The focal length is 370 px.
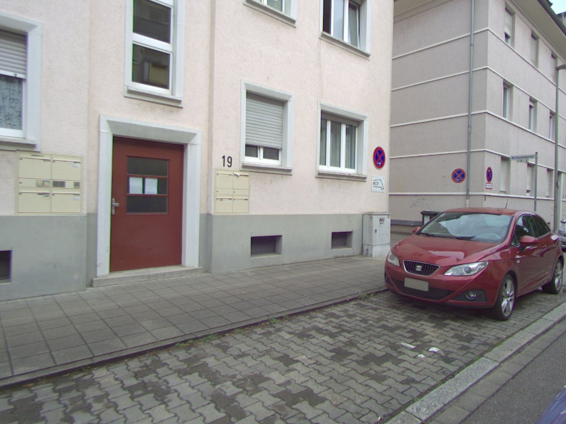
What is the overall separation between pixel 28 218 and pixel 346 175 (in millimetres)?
6576

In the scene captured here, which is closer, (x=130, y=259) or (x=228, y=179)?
(x=130, y=259)

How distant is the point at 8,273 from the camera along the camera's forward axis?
4884mm

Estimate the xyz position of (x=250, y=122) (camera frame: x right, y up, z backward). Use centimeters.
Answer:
(-66, 175, -743)

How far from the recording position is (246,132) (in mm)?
7347

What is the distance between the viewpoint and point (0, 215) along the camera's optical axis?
4653 mm

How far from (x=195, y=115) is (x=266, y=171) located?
177 centimetres

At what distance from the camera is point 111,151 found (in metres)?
5.86

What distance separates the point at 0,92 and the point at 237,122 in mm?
3608

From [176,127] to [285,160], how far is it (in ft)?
8.28

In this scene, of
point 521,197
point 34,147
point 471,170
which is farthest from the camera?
point 521,197

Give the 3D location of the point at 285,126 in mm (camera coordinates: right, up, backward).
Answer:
(57, 1776, -7928)

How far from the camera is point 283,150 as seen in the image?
798cm

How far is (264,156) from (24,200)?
182 inches

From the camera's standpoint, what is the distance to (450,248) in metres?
4.99

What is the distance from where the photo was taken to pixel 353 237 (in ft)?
30.7

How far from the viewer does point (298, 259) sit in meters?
8.10

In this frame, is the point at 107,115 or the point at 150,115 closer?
the point at 107,115

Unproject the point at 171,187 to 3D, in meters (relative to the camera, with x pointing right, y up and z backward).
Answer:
(-1.99, 0.43, -6.54)

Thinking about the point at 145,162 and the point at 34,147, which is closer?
the point at 34,147

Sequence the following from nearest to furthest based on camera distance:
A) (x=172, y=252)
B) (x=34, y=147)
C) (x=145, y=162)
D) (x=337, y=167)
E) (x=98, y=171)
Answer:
(x=34, y=147) → (x=98, y=171) → (x=172, y=252) → (x=145, y=162) → (x=337, y=167)

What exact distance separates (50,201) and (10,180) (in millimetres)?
520

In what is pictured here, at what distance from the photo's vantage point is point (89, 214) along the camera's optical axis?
5473 mm
